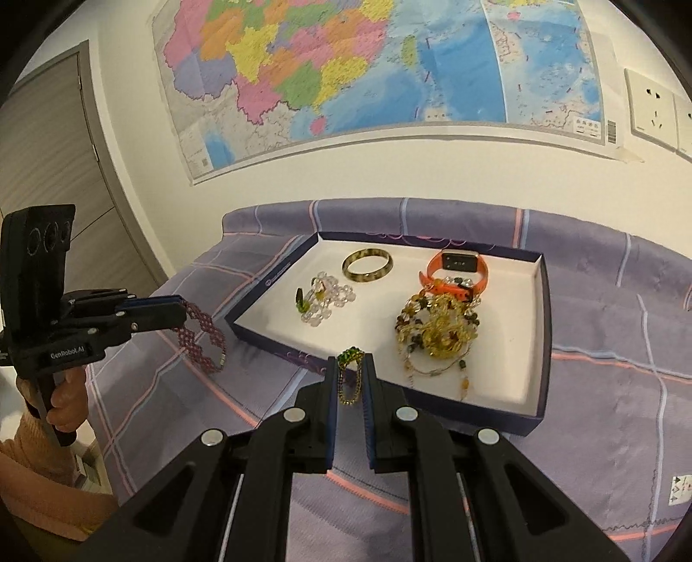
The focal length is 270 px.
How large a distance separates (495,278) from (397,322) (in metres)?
0.123

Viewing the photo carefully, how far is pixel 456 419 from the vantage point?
0.513 feet

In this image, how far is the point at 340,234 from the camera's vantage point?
35.4 cm

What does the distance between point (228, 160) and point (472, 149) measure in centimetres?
50.9

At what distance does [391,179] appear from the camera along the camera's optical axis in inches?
14.21

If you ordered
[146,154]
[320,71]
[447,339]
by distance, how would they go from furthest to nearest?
[146,154], [320,71], [447,339]

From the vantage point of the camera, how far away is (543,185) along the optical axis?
0.243m

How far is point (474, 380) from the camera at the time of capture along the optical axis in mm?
178

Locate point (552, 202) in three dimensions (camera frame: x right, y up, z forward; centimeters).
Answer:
(26.4, 12.4, 24.7)

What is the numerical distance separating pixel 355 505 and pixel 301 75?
51.3 centimetres

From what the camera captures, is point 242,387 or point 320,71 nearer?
point 242,387

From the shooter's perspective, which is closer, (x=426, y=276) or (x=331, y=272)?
(x=426, y=276)

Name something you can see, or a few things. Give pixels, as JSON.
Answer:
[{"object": "green-and-gold chain", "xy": [349, 375]}]

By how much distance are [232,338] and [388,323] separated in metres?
0.177

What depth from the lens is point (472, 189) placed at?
12.00 inches

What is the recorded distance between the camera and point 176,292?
402mm

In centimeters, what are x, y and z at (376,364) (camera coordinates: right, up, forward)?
(2.5, -5.5, 21.4)

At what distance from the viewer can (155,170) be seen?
0.719 meters
